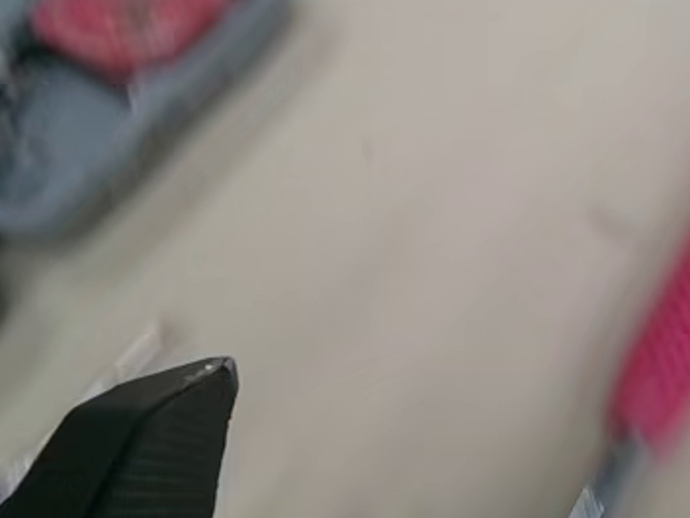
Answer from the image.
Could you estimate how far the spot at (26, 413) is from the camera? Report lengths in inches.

about 8.4 in

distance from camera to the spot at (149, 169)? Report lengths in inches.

about 9.5 in

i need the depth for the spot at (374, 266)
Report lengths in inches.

about 8.5 in

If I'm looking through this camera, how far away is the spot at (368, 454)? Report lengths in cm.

about 19.3 cm

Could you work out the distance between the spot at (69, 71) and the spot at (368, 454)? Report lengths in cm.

about 15.5 cm

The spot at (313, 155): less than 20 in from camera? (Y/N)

Y

